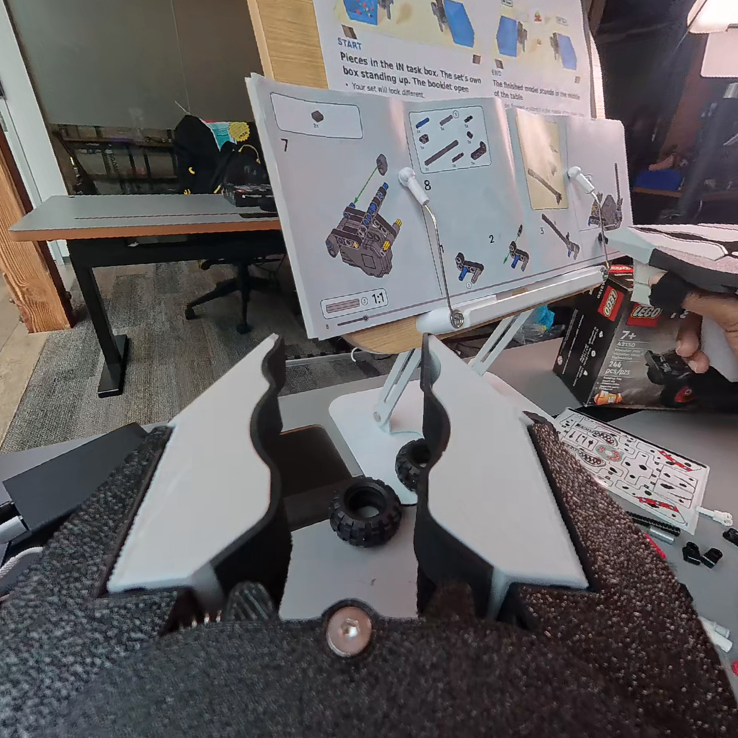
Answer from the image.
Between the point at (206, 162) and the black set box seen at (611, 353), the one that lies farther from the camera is the point at (206, 162).
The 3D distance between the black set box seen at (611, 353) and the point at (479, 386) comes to 39 cm.
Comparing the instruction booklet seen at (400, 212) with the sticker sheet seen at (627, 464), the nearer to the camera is the instruction booklet.
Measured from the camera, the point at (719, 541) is 31 cm away.
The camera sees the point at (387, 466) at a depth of 35 cm.
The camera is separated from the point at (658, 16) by 382 cm.
